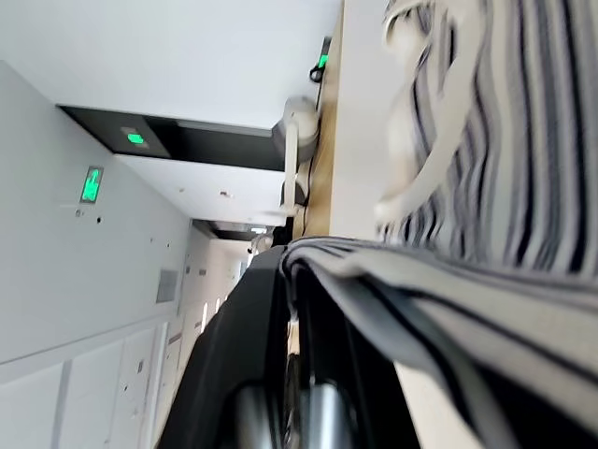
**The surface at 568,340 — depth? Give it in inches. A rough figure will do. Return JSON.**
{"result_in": 3}

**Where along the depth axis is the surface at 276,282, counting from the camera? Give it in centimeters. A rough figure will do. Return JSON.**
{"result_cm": 7}

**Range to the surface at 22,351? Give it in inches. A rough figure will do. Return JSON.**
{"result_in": 75}

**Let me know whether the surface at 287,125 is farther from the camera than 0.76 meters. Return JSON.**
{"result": false}

